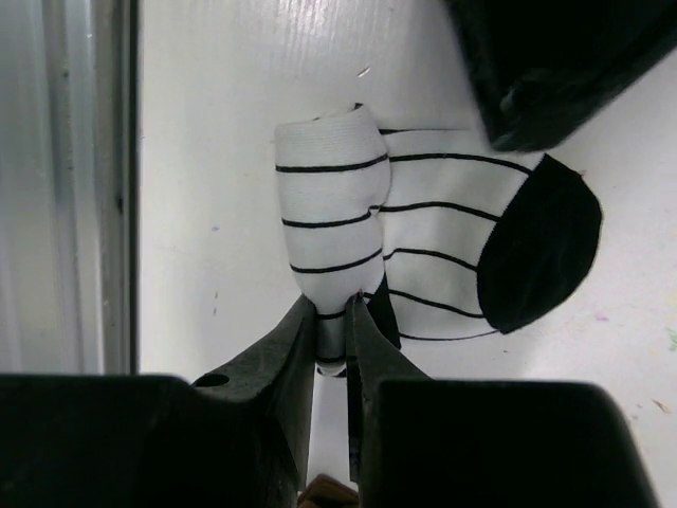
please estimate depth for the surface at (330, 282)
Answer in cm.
13.7 cm
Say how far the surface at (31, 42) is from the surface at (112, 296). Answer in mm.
99 mm
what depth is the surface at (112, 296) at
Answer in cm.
17.9 cm
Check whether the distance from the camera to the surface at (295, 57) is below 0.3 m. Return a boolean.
true
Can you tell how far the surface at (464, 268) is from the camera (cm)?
14.6 cm
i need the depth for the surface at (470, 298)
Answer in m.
0.150 m
